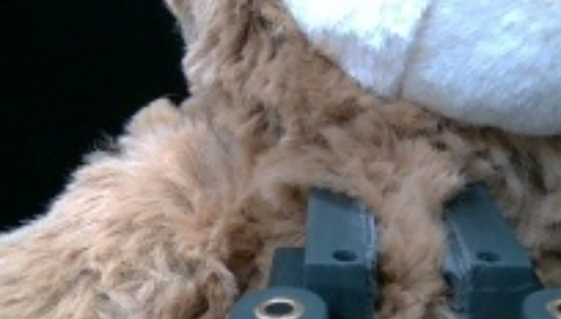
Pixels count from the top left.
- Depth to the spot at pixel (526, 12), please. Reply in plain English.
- The z-distance from the camera to the spot at pixel (526, 12) is 8.0 centimeters.
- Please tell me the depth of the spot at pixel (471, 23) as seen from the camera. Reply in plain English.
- The distance between the lens and the spot at pixel (471, 23) is 8.3 centimeters.
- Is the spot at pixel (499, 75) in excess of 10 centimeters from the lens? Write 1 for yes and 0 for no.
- 0
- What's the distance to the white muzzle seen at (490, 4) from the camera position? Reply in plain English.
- The depth of the white muzzle seen at (490, 4) is 8.1 centimeters.
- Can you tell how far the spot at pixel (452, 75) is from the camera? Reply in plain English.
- From the viewpoint of this photo, the spot at pixel (452, 75) is 8.6 centimeters away.
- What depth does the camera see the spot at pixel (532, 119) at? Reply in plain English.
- The depth of the spot at pixel (532, 119) is 8.6 centimeters.
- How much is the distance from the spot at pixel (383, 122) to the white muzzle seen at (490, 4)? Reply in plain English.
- Measured point to point, the spot at pixel (383, 122) and the white muzzle seen at (490, 4) are 2.4 centimeters apart.
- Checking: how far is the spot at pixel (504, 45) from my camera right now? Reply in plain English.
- The distance between the lens and the spot at pixel (504, 45) is 8.2 centimeters.
